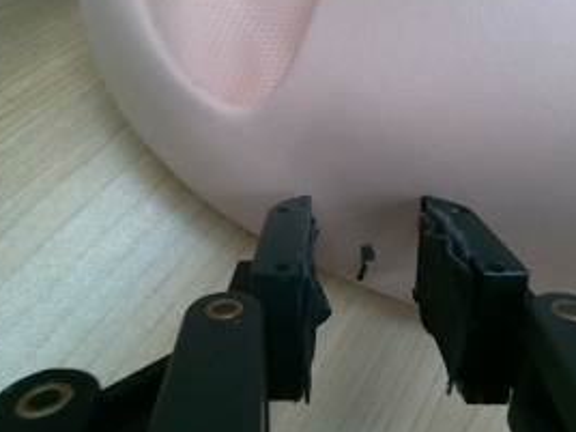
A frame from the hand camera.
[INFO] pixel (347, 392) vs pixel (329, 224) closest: Pixel (329, 224)
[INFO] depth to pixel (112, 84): 11.5 centimeters
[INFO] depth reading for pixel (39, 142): 13.1 centimeters
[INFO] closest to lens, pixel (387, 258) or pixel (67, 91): Pixel (387, 258)
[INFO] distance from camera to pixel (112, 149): 13.4 centimeters
